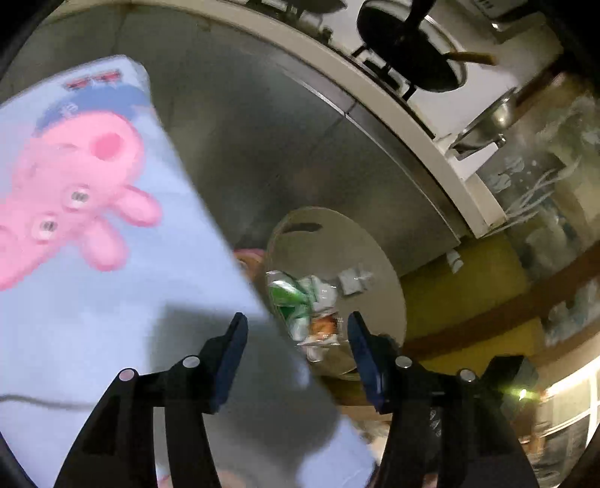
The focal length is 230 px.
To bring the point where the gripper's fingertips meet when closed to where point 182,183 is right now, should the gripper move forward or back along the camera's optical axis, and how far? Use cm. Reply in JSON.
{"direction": "forward", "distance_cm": 2.5}

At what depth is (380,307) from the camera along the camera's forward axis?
0.33 meters

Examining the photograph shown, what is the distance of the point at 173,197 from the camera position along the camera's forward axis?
148 millimetres

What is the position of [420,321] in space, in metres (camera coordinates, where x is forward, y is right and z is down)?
(0.430, 0.268, 0.138)

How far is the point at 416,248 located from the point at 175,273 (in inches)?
19.59

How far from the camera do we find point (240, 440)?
10.7 cm

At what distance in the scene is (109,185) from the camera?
11.9 cm

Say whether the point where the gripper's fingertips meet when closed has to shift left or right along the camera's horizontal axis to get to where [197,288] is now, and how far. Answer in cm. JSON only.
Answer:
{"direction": "left", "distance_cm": 6.2}

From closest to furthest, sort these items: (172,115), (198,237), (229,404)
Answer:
(229,404), (198,237), (172,115)

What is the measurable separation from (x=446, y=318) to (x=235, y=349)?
17.13 inches

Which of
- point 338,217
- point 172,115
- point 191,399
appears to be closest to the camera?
point 191,399

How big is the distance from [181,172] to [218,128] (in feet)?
1.22

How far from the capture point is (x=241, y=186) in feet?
1.75

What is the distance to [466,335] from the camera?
0.32 meters

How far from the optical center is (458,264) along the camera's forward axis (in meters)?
0.43

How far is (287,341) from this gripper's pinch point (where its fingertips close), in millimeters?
36

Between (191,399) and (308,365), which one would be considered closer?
(191,399)

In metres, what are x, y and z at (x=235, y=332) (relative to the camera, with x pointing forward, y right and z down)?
(0.096, -0.027, 0.034)

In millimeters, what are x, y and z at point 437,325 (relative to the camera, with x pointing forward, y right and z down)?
(384, 281, 137)

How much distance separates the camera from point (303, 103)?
361 mm

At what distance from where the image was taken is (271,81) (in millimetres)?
345

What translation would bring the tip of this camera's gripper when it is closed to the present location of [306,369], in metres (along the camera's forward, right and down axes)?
(0.022, 0.007, 0.047)

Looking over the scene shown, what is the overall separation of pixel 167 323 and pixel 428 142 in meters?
0.44

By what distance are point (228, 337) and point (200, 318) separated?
1.88 inches

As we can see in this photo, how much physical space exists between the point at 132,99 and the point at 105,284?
195 millimetres

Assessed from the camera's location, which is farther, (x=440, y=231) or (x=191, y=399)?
(x=440, y=231)
